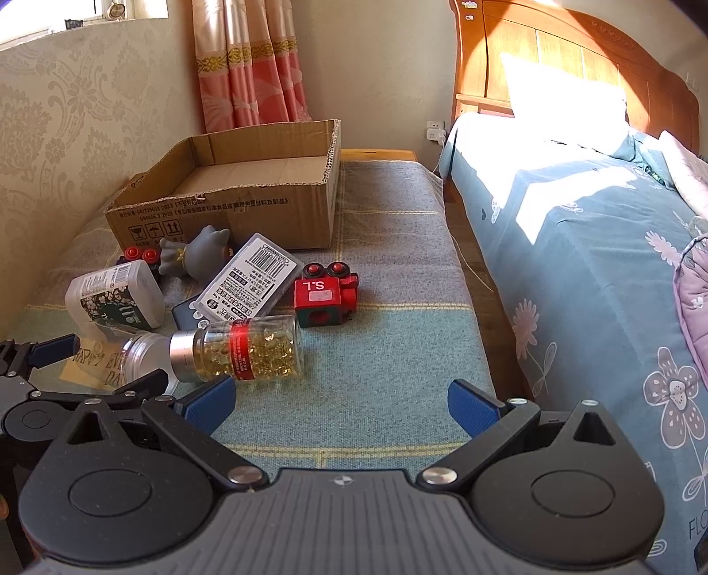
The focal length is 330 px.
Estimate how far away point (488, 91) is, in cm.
104.8
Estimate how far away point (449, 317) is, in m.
0.271
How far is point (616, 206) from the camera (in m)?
0.633
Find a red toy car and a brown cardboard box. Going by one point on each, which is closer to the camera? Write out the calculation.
Red toy car: pixel (325, 294), depth ≈ 25.4 cm
Brown cardboard box: pixel (271, 162), depth ≈ 47.5 cm
Compare the depths: 25.4 < 47.5
Closer to the camera: red toy car
